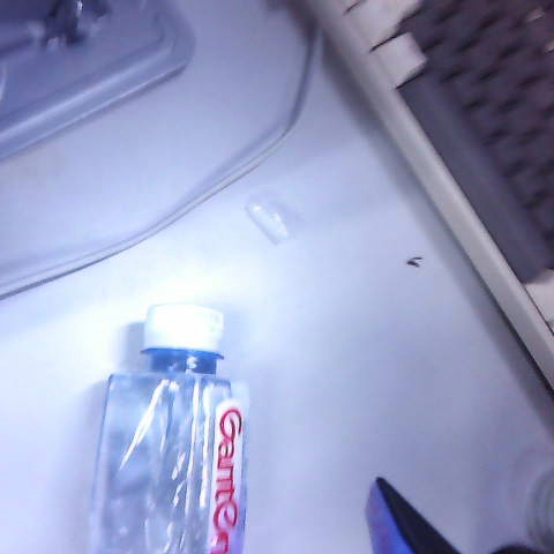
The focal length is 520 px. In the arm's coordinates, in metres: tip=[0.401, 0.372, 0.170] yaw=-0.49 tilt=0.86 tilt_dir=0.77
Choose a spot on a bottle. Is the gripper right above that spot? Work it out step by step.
Bottle: at (172, 450)
Going straight down, the gripper lands at: (105, 445)
Offset right in the picture ≈ 0.021 m
Offset up in the picture ≈ -0.001 m
Picture right, in the arm's axes = (cos(yaw), sin(yaw)) = (cos(-0.49), sin(-0.49)) = (0.882, -0.471)
Picture up, in the arm's axes = (-sin(yaw), cos(yaw)) = (0.471, 0.882)
Move = offset right * picture right + offset up * picture up = 0.021 * (0.882, -0.471) + (-0.001) * (0.471, 0.882) = (0.018, -0.011) m
New position = tip + move = (0.401, 0.372) + (0.018, -0.011) = (0.419, 0.361) m
Length of the move = sqrt(0.018^2 + (-0.011)^2) = 0.021 m
Lined up (within 0.02 m)? 0.021 >= 0.02, so no
